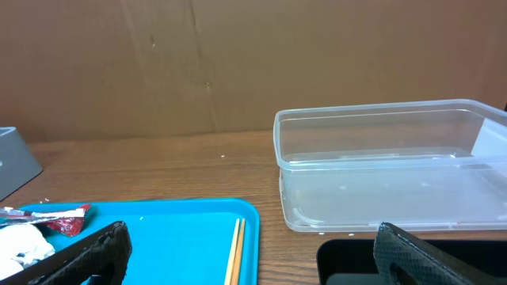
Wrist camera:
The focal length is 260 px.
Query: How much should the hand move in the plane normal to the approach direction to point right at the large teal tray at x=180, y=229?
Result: 0.100 meters left / 0.190 meters down
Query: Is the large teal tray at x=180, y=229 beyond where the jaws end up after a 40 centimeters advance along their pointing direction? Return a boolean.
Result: false
